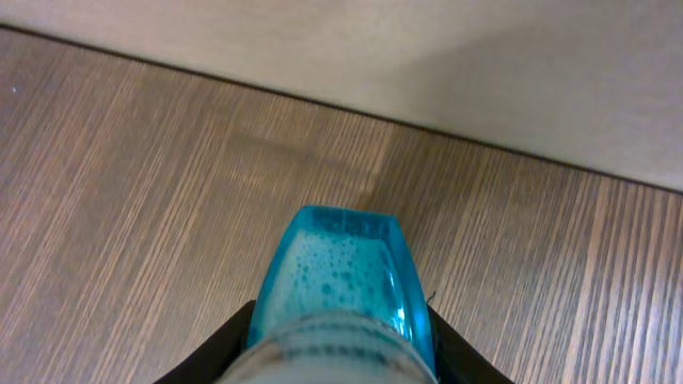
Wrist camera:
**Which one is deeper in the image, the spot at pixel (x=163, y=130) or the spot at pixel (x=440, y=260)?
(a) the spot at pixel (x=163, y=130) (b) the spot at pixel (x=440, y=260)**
a

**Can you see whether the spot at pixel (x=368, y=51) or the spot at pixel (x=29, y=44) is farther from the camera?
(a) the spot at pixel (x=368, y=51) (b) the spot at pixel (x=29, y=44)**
b

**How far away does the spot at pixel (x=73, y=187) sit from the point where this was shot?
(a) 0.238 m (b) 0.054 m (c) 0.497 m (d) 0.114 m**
a

